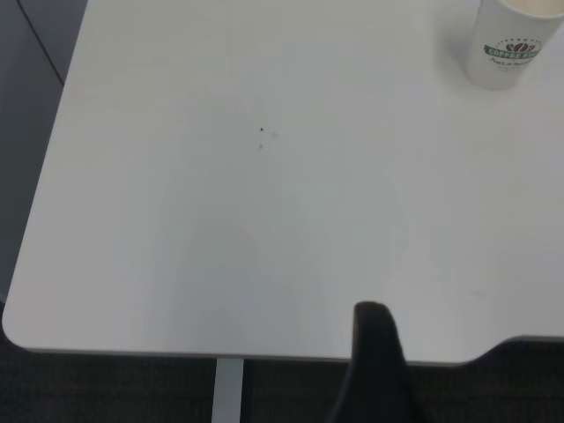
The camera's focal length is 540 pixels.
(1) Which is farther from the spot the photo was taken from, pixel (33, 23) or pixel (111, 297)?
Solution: pixel (33, 23)
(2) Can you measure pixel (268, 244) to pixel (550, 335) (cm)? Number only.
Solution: 25.8
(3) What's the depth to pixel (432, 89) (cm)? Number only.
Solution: 58.8
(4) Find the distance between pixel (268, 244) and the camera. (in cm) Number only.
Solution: 50.5
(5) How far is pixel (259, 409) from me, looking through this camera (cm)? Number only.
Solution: 118.8
